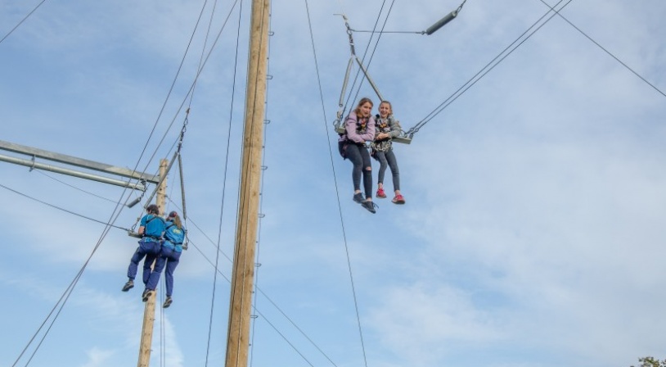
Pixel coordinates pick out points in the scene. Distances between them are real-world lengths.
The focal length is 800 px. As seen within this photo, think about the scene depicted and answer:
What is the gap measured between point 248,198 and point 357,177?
6.20 feet

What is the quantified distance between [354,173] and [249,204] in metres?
1.92

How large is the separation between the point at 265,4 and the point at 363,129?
7.68ft

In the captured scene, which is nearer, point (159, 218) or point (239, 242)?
point (239, 242)

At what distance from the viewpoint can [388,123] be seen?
38.7 ft

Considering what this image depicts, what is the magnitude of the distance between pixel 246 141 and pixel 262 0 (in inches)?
98.9

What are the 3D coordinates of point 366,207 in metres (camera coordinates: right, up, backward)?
(0.47, -0.33, -11.05)

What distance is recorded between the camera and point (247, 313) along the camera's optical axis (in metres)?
9.43

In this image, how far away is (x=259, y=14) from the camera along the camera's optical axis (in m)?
11.6

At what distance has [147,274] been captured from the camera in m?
13.3

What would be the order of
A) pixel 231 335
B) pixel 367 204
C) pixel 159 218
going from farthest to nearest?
pixel 159 218, pixel 367 204, pixel 231 335

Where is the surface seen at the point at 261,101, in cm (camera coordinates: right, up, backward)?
(-96, 110, -1066)

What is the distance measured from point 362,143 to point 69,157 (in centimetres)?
615

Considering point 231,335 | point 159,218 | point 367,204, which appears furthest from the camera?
point 159,218

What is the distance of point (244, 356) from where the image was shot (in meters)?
9.06

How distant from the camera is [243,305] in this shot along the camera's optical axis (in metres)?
9.41

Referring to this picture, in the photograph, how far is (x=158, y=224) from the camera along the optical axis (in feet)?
42.9

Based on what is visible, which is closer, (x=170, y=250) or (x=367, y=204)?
(x=367, y=204)

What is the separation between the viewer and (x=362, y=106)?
11430 millimetres

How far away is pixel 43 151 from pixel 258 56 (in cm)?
546

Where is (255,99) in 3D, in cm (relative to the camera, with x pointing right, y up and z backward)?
(-103, 112, -1064)

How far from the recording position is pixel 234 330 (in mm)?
9273
